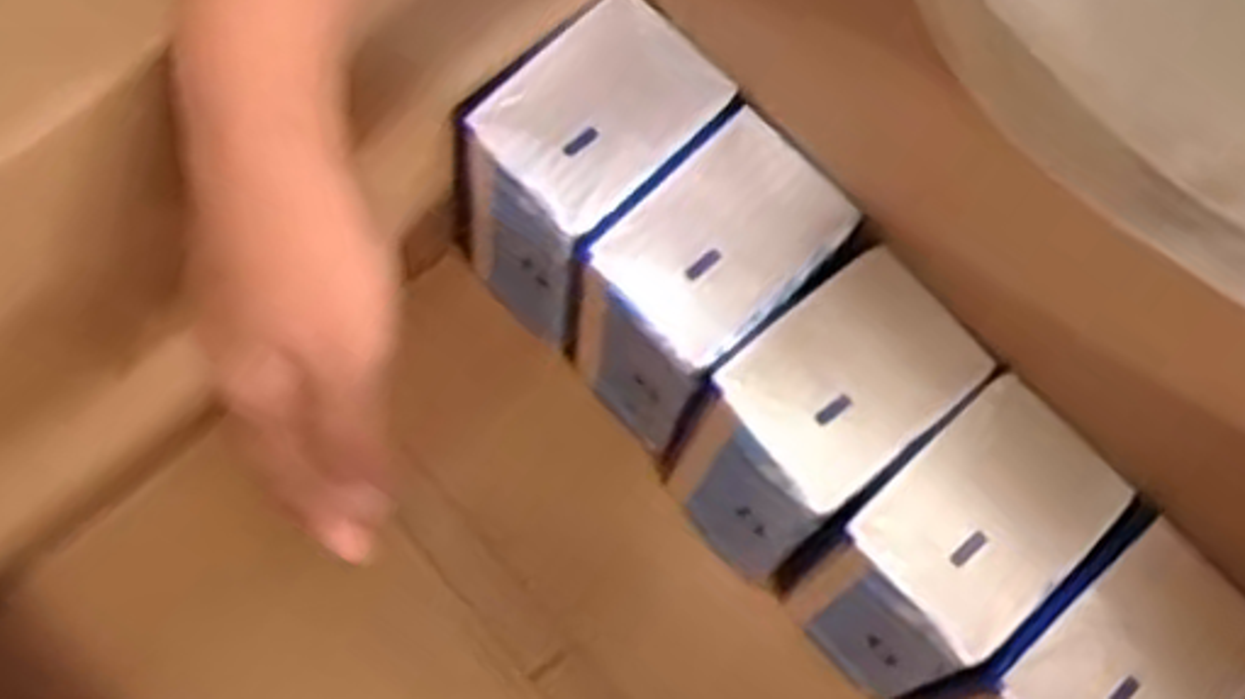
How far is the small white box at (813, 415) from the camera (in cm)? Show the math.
Opposite edges: (694, 528), (936, 299)
True size ≈ 13.1 cm
Apparent size = sqrt((936 - 694)^2 + (528 - 299)^2) = 333 px
Focal length ≈ 1520 px
Distance = focal length * true size / apparent size = 1520 * 13.1 / 333 = 59.8 cm
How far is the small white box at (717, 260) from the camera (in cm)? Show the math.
Opposite edges: (800, 151), (595, 393)
True size ≈ 12.8 cm
Apparent size = sqrt((800 - 595)^2 + (393 - 151)^2) = 317 px
Distance = focal length * true size / apparent size = 1520 * 12.8 / 317 = 61.4 cm
